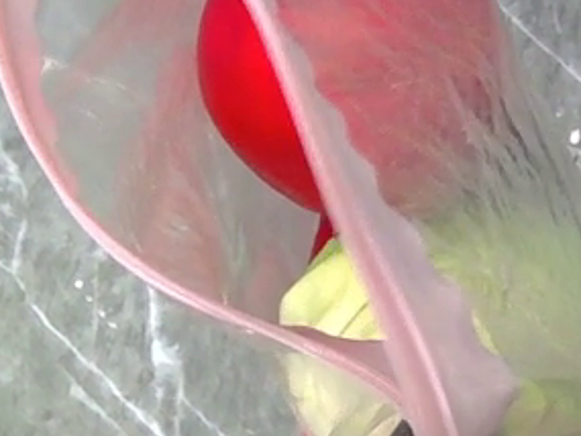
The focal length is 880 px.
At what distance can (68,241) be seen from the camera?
49.0 centimetres

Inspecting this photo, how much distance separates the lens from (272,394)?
43.0 cm

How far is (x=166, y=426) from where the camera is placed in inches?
17.17

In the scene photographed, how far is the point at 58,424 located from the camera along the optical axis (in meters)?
0.450

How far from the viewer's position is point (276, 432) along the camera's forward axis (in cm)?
42.2

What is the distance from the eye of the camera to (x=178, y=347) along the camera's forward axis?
17.77 inches

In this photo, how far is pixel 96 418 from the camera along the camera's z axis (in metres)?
0.446
